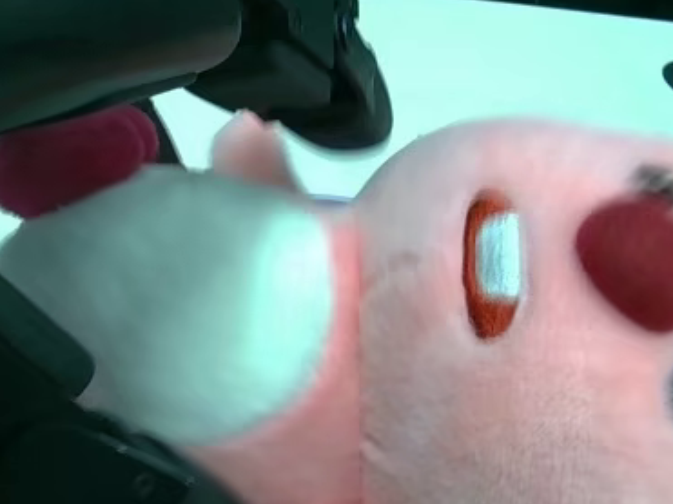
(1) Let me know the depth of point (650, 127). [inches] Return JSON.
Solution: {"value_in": 16.2}
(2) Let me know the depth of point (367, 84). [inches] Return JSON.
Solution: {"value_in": 6.0}
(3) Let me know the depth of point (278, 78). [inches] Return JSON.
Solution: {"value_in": 5.1}
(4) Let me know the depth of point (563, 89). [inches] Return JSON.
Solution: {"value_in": 16.7}
